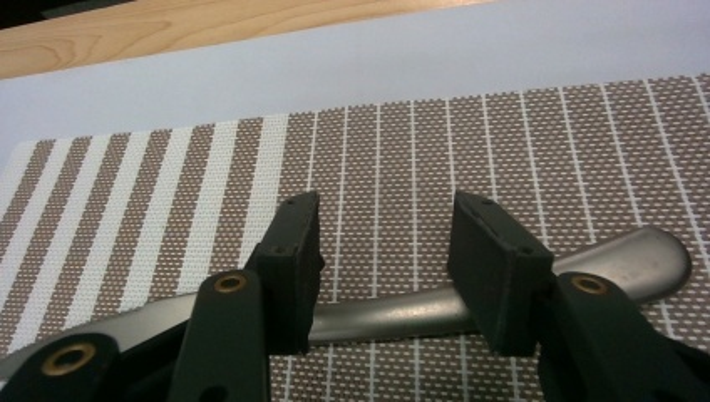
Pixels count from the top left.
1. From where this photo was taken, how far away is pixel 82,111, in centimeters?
about 18.5 cm
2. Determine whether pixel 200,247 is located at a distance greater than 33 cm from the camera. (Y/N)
N
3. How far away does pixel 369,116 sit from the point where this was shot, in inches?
about 5.6 in
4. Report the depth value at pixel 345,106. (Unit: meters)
about 0.146 m
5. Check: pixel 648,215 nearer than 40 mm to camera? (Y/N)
N
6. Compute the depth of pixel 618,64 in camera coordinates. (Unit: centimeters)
about 12.6 cm
